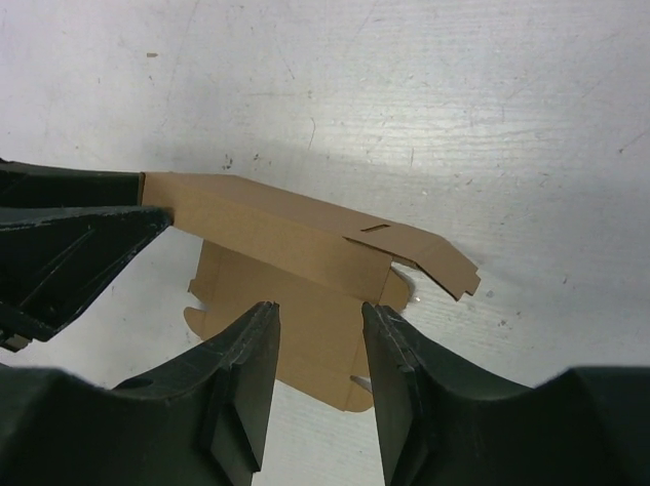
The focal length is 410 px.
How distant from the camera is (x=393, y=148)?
24.1 centimetres

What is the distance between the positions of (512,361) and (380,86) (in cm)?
17.7

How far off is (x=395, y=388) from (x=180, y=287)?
0.285 m

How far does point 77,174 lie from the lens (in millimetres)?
218

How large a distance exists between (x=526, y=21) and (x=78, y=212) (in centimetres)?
24.1

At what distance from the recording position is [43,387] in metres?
0.031

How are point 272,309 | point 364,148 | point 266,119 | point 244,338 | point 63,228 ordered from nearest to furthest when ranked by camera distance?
point 244,338 → point 272,309 → point 63,228 → point 364,148 → point 266,119

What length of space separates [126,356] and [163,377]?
35.7 cm

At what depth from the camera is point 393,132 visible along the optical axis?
24.0cm

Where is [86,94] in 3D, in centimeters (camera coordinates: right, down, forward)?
(-21.1, -13.1, 35.3)

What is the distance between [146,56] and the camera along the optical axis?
12.44 inches

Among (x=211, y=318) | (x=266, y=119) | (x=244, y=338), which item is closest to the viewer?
(x=244, y=338)

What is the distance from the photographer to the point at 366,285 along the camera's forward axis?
0.171 m

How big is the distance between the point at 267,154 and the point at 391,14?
0.116 m

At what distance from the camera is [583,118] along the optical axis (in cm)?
19.8

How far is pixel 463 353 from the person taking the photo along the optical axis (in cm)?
24.1

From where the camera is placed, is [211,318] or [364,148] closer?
[364,148]

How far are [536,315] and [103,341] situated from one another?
1.254 feet

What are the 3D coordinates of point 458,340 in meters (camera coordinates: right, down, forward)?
(0.080, 0.058, 0.241)

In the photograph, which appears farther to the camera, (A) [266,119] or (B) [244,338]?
(A) [266,119]

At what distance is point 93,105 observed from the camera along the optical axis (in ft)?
1.151

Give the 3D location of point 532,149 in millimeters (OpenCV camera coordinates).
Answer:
(108, -49, 210)

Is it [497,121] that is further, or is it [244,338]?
[497,121]
